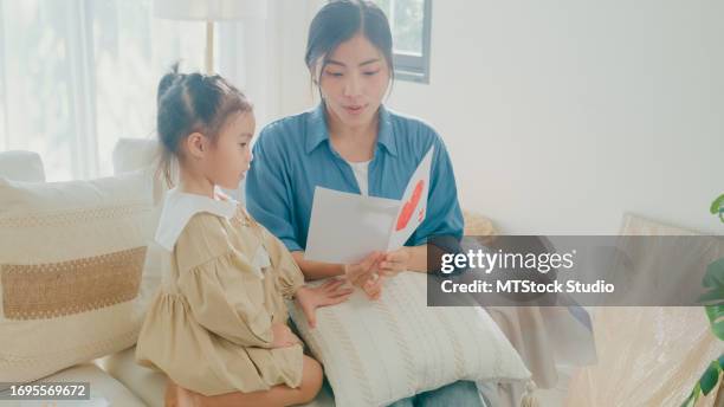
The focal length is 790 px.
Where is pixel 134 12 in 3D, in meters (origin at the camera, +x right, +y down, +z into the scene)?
(-0.83, -0.69, 2.88)

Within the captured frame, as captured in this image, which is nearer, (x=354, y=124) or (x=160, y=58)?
(x=354, y=124)

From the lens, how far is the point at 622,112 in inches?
92.0

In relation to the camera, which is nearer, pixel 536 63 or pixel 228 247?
pixel 228 247

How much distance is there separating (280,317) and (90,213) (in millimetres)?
463

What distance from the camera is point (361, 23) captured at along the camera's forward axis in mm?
1621

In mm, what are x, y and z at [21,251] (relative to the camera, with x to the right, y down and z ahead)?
(-660, 93, 1536)

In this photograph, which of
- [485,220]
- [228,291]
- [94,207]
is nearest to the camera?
[228,291]

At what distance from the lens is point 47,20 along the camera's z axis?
104 inches

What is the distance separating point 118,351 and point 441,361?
74cm

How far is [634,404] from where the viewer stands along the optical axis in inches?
86.8

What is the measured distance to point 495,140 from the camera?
2744 millimetres

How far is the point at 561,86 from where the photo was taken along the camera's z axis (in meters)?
2.49

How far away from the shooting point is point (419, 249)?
171 cm

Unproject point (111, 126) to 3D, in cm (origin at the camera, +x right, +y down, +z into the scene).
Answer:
(-92, -28, 291)

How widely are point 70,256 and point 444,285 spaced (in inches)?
30.0

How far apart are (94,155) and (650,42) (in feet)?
6.23

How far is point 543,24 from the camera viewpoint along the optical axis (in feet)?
8.25

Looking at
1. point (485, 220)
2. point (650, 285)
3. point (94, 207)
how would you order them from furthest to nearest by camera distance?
point (485, 220), point (650, 285), point (94, 207)

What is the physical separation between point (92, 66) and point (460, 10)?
1.31 m

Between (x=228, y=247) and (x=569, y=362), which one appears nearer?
(x=228, y=247)

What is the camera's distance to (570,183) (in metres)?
2.52

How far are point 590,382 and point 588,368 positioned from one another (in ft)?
0.14
